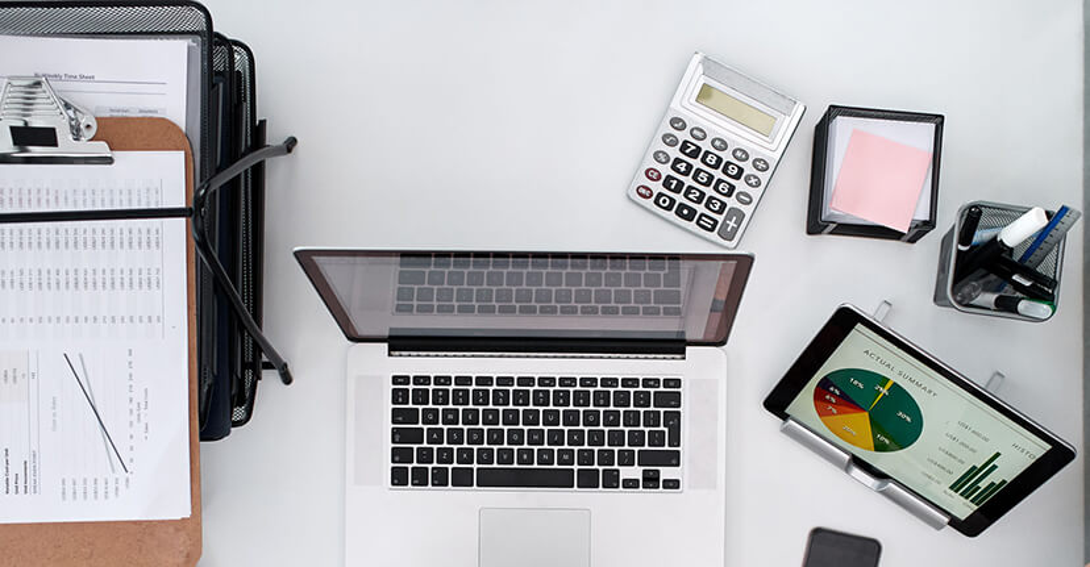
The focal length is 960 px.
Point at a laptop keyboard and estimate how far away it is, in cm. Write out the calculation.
Location: (535, 433)
Endpoints: (390, 430), (679, 433)
Size in the image = √((679 - 390)² + (433 - 430)²) = 289 px
Actual size ≈ 26.0 cm
Depth = focal length × actual size / size in the image = 960 × 26.0 / 289 = 86.4 cm
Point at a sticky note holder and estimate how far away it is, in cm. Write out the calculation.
Location: (828, 172)
Endpoints: (807, 232), (940, 115)
Size in the image = √((940 - 807)² + (232 - 115)²) = 177 px
Actual size ≈ 15.4 cm
Depth = focal length × actual size / size in the image = 960 × 15.4 / 177 = 83.5 cm
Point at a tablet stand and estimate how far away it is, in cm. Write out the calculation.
Location: (858, 472)
Endpoints: (790, 417), (935, 528)
Size in the image = √((935 - 790)² + (528 - 417)²) = 183 px
Actual size ≈ 16.2 cm
Depth = focal length × actual size / size in the image = 960 × 16.2 / 183 = 85.0 cm
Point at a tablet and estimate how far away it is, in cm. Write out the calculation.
Location: (915, 421)
Endpoints: (799, 358), (1036, 487)
Size in the image = √((1036 - 799)² + (487 - 358)²) = 270 px
Actual size ≈ 23.3 cm
Depth = focal length × actual size / size in the image = 960 × 23.3 / 270 = 82.8 cm
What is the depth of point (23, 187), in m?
0.790
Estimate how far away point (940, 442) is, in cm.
82.9
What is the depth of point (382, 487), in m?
0.864
